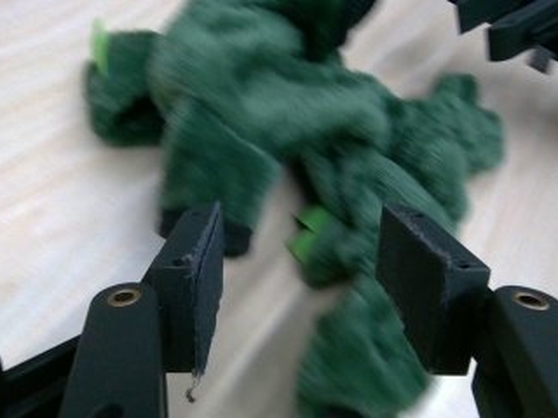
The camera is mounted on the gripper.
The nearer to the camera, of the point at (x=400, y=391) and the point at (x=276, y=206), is the point at (x=400, y=391).
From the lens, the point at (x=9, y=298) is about 146 millimetres away.
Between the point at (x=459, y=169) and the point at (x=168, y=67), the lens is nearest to the point at (x=168, y=67).
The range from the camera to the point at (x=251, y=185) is 166 millimetres.
